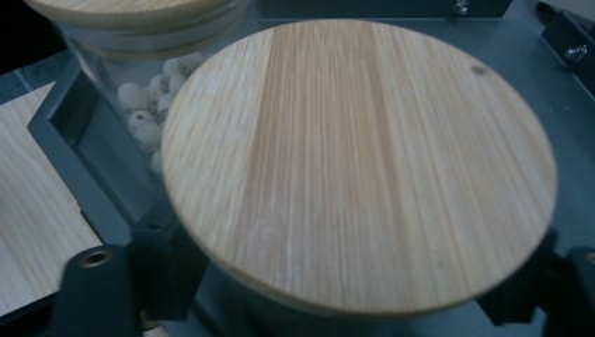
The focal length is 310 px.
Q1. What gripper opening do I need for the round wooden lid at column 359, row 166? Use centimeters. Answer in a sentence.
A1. The round wooden lid at column 359, row 166 is roughly 5.2 cm across.

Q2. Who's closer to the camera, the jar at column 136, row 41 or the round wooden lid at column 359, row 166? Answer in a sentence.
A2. Weighing the jar at column 136, row 41 against the round wooden lid at column 359, row 166 for camera distance, the nearer is the round wooden lid.

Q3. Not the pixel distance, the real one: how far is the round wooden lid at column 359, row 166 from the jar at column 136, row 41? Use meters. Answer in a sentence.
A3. A straight line from the round wooden lid at column 359, row 166 to the jar at column 136, row 41 would be 0.067 m long.

